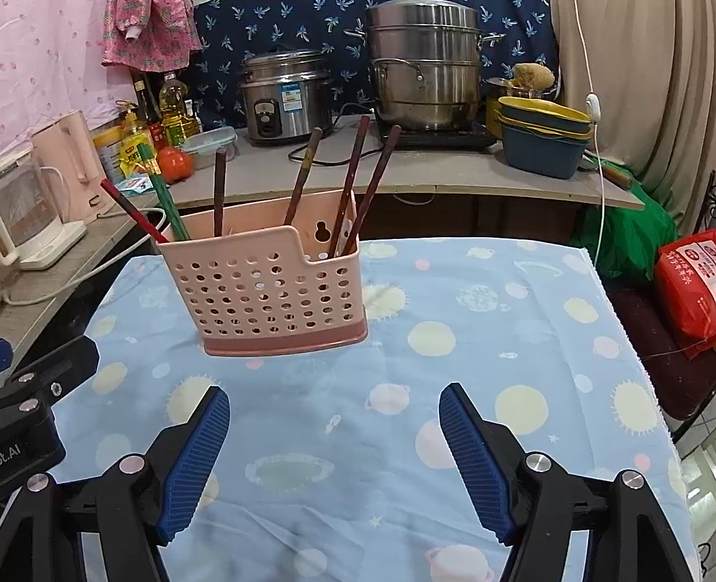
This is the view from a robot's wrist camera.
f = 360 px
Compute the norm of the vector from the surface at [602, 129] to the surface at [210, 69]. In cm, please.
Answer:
About 132.0 cm.
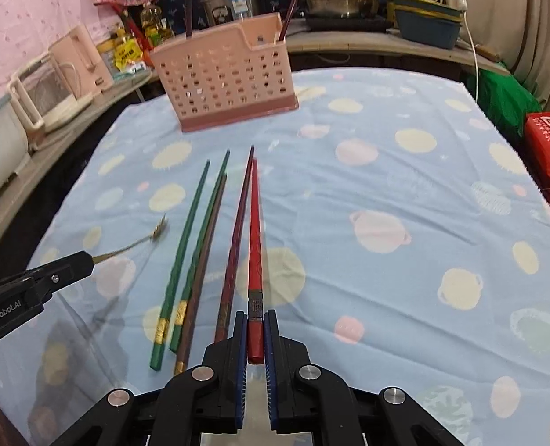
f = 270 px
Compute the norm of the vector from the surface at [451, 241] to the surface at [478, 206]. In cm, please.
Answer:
About 6.2 cm.
